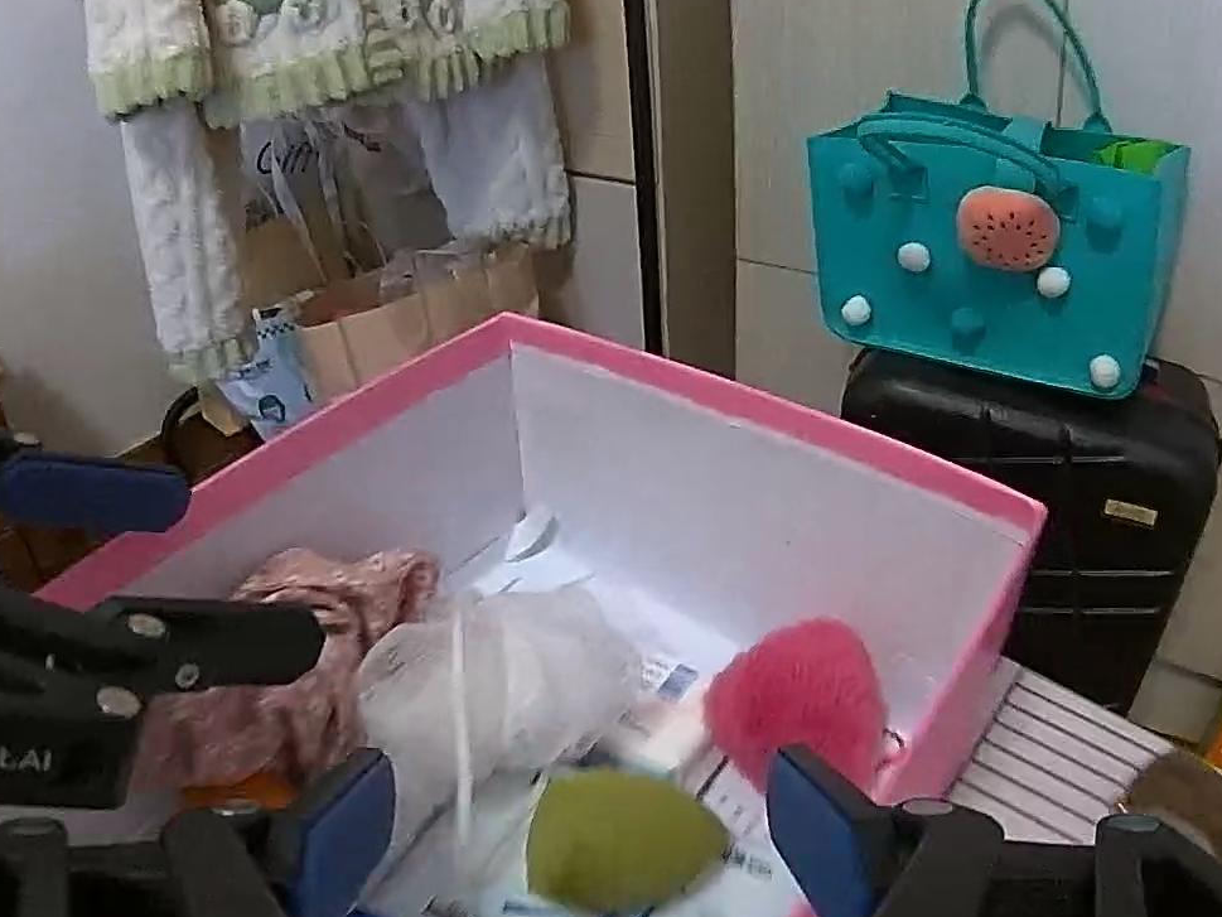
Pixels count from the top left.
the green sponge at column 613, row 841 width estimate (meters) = 0.052
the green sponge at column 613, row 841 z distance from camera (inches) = 9.4
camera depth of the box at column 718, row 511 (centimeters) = 32.0
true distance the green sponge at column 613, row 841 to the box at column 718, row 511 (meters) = 0.127
